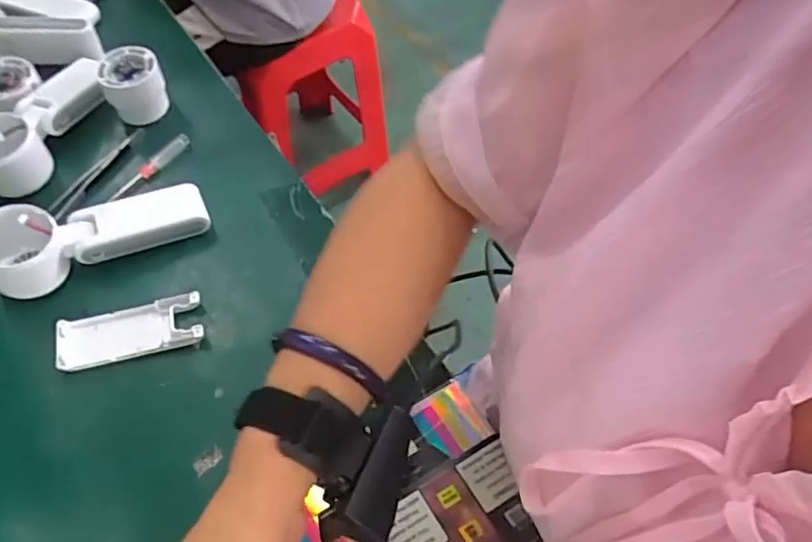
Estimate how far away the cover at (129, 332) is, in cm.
44.2
